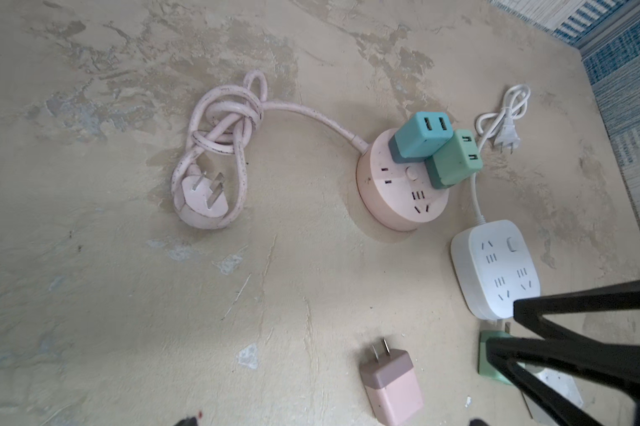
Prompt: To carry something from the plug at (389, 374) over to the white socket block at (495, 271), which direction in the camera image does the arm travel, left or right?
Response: right

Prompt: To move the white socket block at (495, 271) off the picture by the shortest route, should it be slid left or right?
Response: right

